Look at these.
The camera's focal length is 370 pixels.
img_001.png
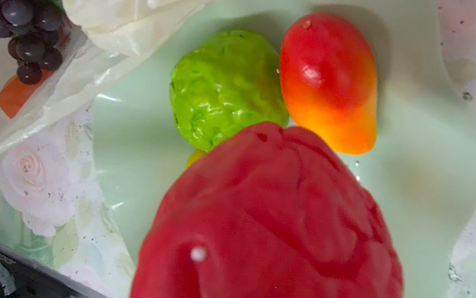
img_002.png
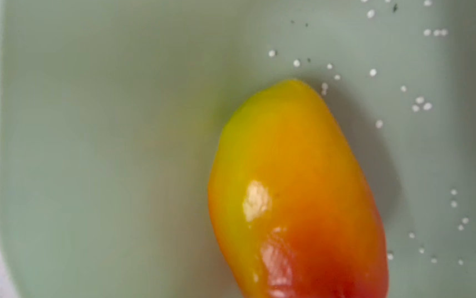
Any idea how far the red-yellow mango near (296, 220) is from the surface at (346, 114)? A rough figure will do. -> approx. 5 centimetres
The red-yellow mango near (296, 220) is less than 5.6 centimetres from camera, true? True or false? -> false
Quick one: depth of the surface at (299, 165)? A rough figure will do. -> approx. 10 centimetres
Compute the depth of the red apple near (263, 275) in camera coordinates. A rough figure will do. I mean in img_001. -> approx. 7 centimetres
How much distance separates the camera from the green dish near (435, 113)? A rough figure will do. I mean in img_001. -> approx. 16 centimetres
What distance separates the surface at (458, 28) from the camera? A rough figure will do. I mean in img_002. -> approx. 11 centimetres
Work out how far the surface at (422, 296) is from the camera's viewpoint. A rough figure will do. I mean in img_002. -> approx. 15 centimetres
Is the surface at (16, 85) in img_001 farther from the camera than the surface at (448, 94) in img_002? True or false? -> true
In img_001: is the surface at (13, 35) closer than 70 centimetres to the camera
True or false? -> true
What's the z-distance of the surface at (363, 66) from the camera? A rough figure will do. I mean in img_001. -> approx. 17 centimetres
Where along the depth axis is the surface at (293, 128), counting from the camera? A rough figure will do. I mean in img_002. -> approx. 10 centimetres
